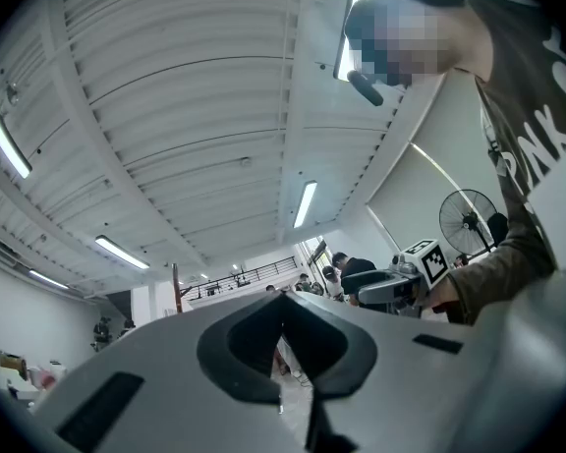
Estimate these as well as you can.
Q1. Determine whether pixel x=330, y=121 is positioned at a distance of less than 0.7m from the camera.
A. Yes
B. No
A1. B

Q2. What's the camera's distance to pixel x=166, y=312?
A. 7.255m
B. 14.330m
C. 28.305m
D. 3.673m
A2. D

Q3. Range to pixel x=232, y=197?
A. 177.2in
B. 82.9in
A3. B

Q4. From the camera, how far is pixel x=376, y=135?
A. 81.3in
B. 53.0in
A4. A

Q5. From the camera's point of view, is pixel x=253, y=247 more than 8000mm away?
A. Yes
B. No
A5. B

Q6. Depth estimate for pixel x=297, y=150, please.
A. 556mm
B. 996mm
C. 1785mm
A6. C

